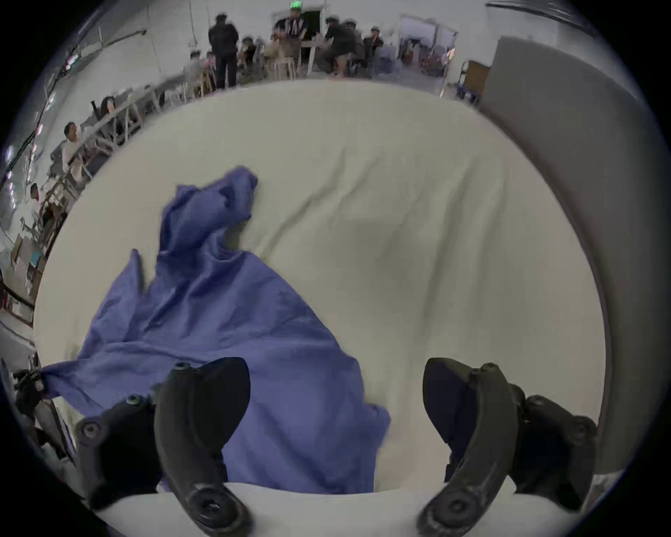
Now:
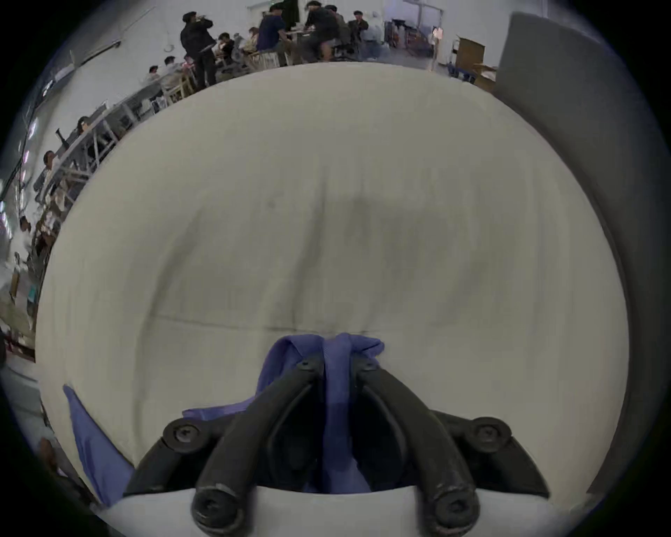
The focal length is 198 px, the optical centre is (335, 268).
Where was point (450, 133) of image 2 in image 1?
[411, 129]
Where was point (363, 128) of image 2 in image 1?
[351, 124]
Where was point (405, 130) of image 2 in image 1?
[378, 126]
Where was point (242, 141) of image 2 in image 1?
[275, 126]
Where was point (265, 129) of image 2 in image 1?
[291, 121]
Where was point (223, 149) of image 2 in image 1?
[262, 130]
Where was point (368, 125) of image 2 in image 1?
[354, 123]
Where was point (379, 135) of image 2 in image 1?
[360, 129]
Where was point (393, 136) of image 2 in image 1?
[369, 130]
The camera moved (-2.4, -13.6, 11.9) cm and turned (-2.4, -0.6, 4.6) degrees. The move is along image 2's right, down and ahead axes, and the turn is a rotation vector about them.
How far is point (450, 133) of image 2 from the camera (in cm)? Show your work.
Same point in image 1: (411, 129)
Lens distortion: too large to triangulate
Depth by eye ≈ 21.4 cm
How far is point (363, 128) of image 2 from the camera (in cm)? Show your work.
Same point in image 1: (351, 124)
Lens distortion: too large to triangulate
Depth by eye ≈ 21.3 cm
